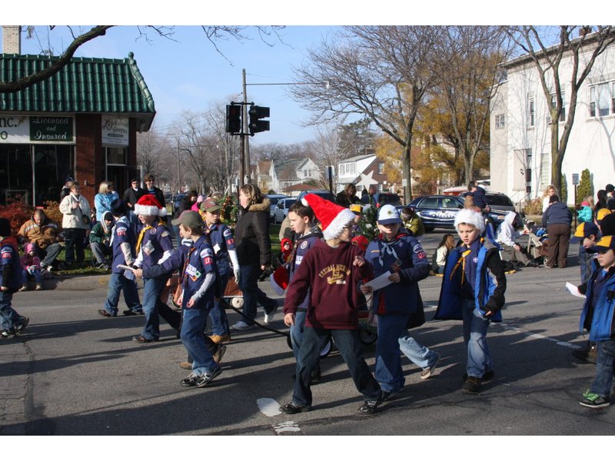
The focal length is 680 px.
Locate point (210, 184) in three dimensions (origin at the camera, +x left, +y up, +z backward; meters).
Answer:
(9.43, 4.51, -65.69)

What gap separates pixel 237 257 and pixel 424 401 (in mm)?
3755

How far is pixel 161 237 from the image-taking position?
839 cm

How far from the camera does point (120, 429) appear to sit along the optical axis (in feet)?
17.9

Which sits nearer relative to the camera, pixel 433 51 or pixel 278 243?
pixel 278 243

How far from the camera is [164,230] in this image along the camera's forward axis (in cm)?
844

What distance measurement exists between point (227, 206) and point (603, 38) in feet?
60.9

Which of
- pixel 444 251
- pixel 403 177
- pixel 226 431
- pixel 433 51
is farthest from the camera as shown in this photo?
pixel 403 177

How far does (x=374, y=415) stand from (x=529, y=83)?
36050 millimetres

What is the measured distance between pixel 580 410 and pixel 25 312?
849 cm

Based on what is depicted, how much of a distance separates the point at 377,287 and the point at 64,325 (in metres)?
5.74

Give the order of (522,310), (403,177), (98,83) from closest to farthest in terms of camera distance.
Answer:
(522,310)
(98,83)
(403,177)

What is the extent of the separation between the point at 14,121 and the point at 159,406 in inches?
607

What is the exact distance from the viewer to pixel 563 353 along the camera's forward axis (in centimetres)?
810

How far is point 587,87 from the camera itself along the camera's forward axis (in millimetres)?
33406

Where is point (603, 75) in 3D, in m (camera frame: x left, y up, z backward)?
(-14.11, 7.37, -32.25)

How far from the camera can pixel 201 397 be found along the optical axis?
21.1 feet

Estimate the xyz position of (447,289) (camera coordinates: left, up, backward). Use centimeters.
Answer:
(-138, -58, -670)

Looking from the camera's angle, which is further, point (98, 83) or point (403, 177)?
point (403, 177)

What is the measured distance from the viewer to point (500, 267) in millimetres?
6383

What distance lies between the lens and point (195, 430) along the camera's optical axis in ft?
17.9

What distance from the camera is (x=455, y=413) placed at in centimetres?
589
